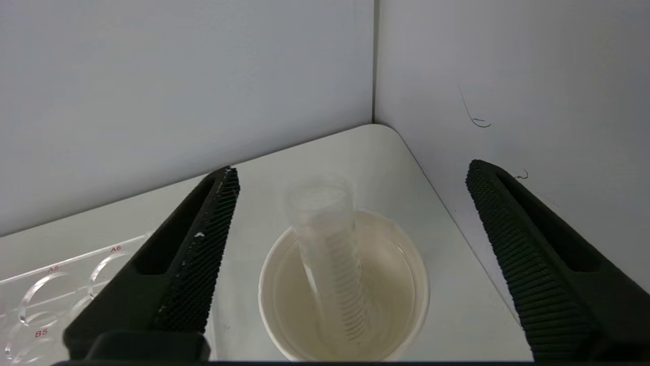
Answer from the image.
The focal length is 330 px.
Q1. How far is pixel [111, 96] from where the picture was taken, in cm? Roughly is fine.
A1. Roughly 24 cm.

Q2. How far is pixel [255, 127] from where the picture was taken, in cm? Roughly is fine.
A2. Roughly 31 cm.

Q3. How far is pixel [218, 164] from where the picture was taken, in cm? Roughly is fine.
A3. Roughly 33 cm.

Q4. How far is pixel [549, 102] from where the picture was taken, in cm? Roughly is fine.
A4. Roughly 14 cm.

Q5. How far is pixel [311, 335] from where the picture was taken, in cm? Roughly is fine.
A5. Roughly 15 cm.

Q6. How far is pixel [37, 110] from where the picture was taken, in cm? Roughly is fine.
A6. Roughly 23 cm.

